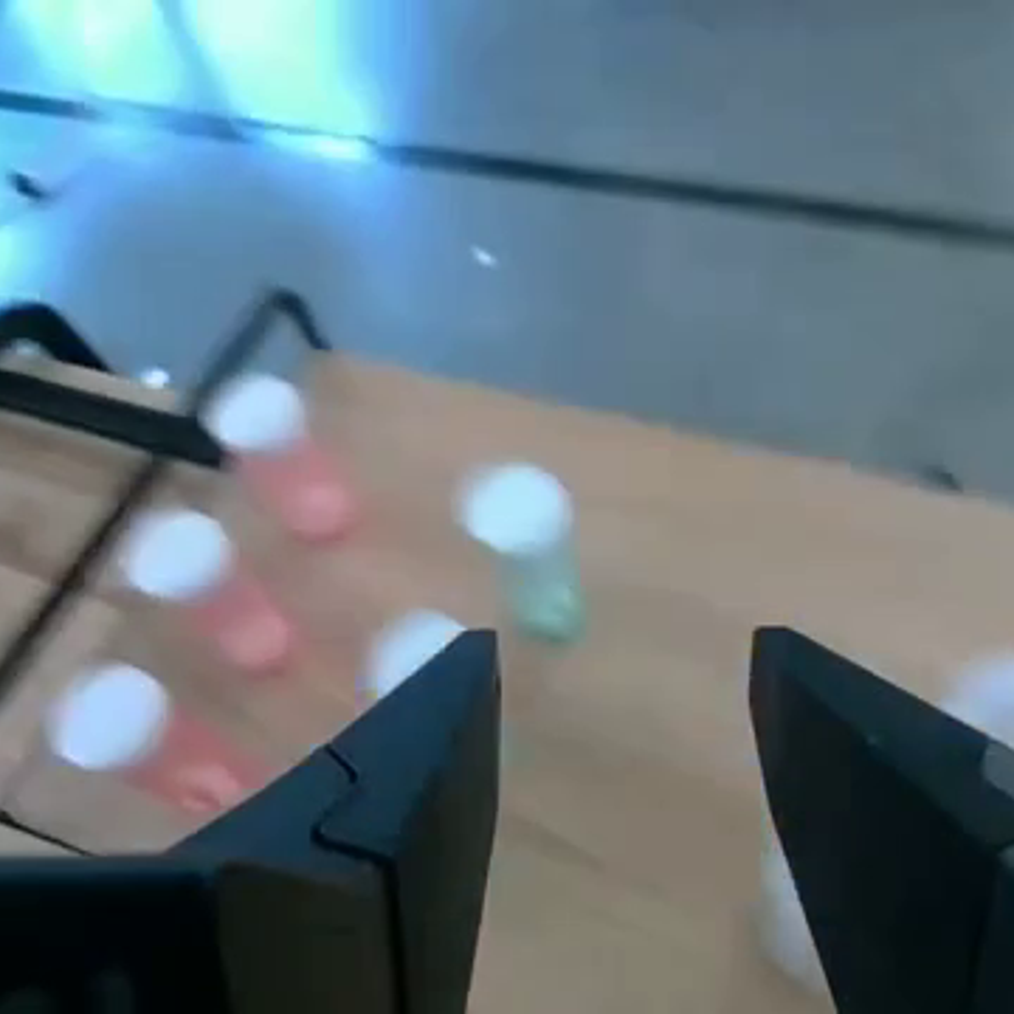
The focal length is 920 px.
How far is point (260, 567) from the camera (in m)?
0.316
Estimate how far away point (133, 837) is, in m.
0.268
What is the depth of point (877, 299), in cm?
166.5
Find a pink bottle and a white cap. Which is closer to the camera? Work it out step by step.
Pink bottle: pixel (257, 407), depth ~ 27.1 cm
White cap: pixel (105, 716), depth ~ 22.2 cm
Comparison: 22.2 < 27.1
Closer: white cap
